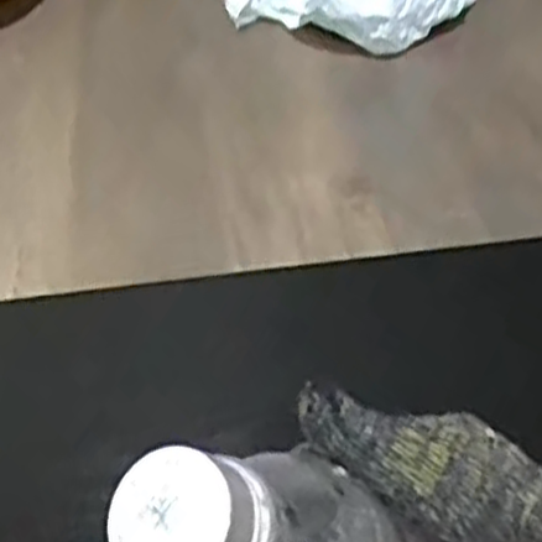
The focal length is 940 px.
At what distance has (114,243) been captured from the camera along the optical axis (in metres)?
0.662

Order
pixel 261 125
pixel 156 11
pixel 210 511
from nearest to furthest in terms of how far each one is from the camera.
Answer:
pixel 210 511 → pixel 261 125 → pixel 156 11

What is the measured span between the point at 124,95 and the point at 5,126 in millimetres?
103

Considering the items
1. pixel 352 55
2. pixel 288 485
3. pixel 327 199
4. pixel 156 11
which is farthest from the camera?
pixel 156 11

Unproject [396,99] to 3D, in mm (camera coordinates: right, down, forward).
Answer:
(100, -136, 758)

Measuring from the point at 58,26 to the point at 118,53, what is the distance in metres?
0.080

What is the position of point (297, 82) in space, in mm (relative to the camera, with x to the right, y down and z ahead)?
(22, -152, 772)

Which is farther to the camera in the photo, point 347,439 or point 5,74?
point 5,74

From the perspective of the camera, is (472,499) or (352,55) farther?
(352,55)

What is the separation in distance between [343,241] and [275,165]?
0.291ft

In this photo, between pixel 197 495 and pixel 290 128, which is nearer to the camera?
pixel 197 495

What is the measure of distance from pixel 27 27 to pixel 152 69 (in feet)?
0.478

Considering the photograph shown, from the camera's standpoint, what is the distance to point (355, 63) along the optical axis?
31.65 inches

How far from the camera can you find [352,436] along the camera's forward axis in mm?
228

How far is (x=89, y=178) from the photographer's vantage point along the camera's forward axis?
0.733 metres

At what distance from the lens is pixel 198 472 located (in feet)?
0.612

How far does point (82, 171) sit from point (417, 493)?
562 mm

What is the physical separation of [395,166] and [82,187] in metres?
0.240

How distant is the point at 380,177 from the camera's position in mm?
660

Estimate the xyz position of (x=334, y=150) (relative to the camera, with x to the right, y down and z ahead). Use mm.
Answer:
(47, -88, 691)

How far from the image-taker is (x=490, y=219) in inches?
25.90

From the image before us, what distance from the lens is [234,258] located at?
2.044ft

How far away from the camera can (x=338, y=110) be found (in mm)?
728
